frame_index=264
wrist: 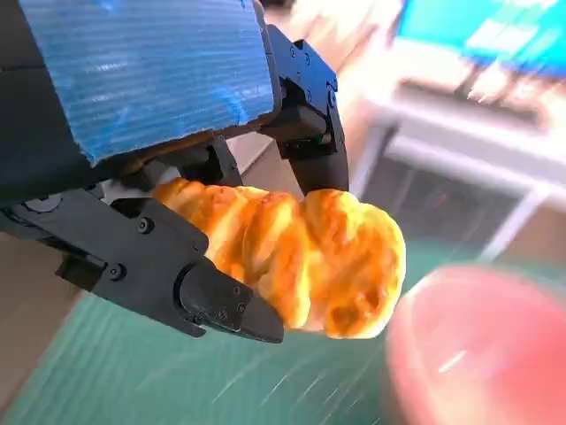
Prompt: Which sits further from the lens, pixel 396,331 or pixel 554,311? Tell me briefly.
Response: I think pixel 554,311.

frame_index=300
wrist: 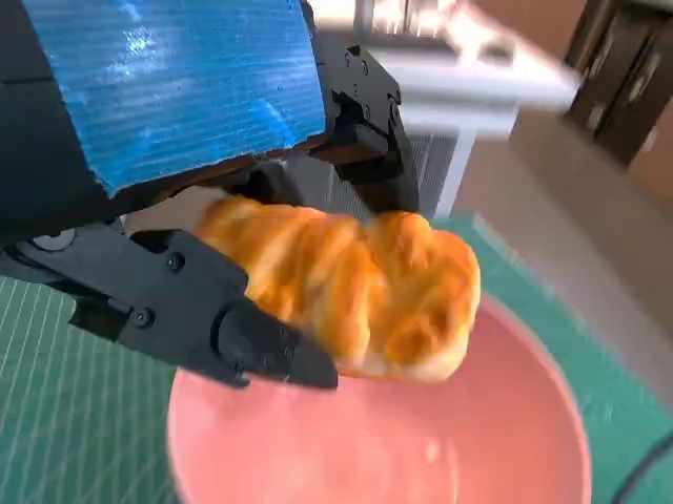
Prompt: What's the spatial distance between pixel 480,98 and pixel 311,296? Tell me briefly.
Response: About 90.2 cm, straight-line.

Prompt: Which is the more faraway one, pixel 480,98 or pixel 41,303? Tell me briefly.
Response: Pixel 480,98 is more distant.

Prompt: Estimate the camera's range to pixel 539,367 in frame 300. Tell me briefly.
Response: Roughly 22.4 cm from the viewpoint.

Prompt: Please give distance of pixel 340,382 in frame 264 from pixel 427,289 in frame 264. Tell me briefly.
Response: Best guess: 10.6 cm.

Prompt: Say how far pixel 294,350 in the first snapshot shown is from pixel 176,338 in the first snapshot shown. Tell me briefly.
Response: It comes to 10.2 cm.

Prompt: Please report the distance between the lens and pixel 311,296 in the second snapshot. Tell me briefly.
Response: Depth: 13.9 cm.

